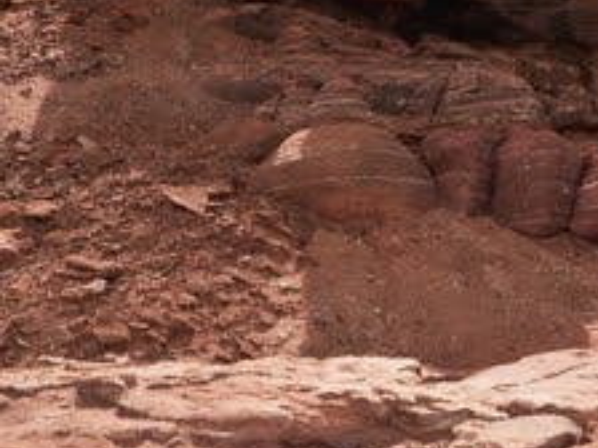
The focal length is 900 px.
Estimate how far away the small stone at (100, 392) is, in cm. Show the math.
Endpoints: (75, 388), (126, 391)
Real size ≈ 33.1 cm
Size in pixels = √((126 - 75)² + (391 - 388)²) = 51 px
Depth = focal length × real size / size in pixels = 900 × 33.1 / 51 = 584.1 cm
